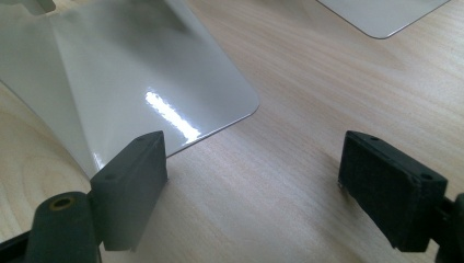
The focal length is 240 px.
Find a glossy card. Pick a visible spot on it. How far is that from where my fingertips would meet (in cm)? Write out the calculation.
Where the fingertips would meet: at (250, 145), depth ~ 11.2 cm
Glossy card: at (136, 82), depth ~ 13.1 cm
Forward = object depth - fingertip depth = 13.1 - 11.2 = 1.9 cm
Right of the fingertips ~ -6.1 cm
Down from the fingertips ~ -3.3 cm
Distance = sqrt(forward**2 + right**2 + down**2) = sqrt(1.9**2 + (-6.1)**2 + (-3.3)**2) = 7.2 cm
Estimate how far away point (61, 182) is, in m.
0.103
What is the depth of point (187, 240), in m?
0.092
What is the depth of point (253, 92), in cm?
12.7
